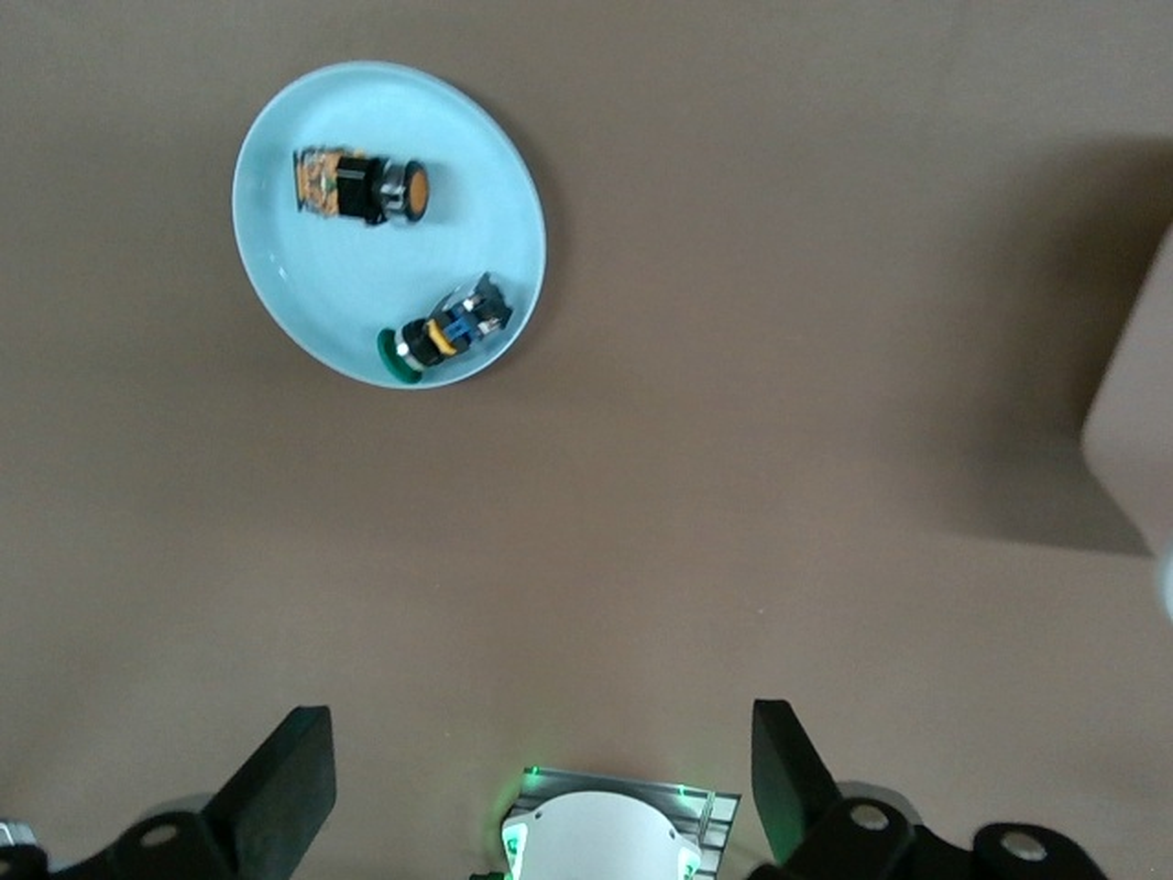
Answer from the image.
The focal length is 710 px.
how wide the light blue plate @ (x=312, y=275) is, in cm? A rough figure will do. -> Somewhere near 18cm.
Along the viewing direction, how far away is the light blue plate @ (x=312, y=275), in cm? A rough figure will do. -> The camera is 44cm from the light blue plate @ (x=312, y=275).
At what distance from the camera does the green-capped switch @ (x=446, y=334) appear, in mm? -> I'd say 415mm.
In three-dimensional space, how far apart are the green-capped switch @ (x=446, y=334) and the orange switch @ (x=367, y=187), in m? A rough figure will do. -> Just about 0.09m.
